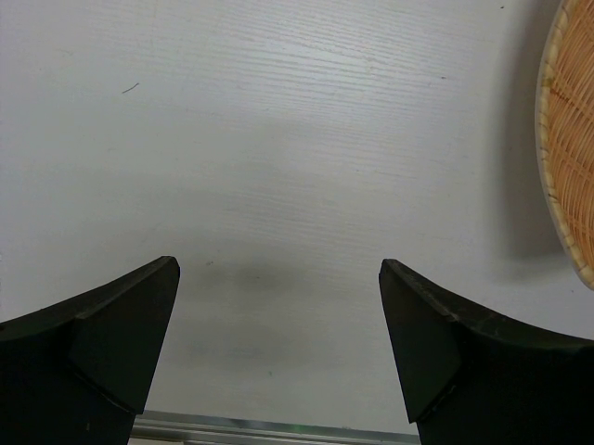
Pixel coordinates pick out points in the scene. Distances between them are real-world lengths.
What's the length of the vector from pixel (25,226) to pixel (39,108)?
8.5 cm

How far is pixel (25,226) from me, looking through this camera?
26.3 cm

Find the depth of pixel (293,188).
26.8 cm

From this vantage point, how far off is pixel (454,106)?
26.3 cm

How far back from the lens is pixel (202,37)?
24.5 cm

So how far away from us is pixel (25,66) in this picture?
24.2 cm

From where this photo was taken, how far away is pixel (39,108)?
24.8 cm

